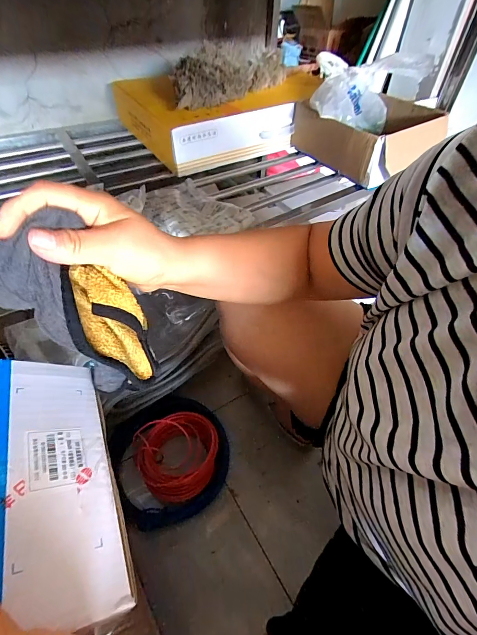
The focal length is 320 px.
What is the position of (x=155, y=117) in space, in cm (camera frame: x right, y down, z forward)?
(-19.9, -47.9, 76.4)

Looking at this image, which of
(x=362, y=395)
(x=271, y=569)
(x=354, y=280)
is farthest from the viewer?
(x=271, y=569)

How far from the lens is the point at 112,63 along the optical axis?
0.937 meters

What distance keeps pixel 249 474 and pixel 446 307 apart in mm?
618

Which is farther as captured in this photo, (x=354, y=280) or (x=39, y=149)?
(x=39, y=149)

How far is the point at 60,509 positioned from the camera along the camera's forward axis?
8.62 inches

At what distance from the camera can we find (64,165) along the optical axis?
2.700 ft

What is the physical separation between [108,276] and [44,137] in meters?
0.969

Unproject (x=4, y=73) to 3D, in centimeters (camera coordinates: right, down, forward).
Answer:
(-58.6, -61.1, 80.1)

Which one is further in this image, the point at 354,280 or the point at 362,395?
the point at 354,280

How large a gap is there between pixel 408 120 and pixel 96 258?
91.6 cm

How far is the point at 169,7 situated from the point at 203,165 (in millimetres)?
535

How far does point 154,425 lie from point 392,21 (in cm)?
277.6

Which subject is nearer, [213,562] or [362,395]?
[362,395]

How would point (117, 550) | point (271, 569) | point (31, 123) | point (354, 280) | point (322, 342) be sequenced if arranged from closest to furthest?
point (117, 550), point (354, 280), point (322, 342), point (271, 569), point (31, 123)

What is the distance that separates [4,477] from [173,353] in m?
0.547

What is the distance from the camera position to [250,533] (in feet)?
2.057

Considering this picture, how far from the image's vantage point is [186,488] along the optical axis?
2.110 ft

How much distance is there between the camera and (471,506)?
0.585 feet

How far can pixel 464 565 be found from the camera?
0.170 meters

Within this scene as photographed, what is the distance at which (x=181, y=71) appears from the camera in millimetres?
746

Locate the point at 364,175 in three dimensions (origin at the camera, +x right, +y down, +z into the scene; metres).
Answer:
(0.288, -0.324, 0.731)

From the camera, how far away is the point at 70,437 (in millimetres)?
259
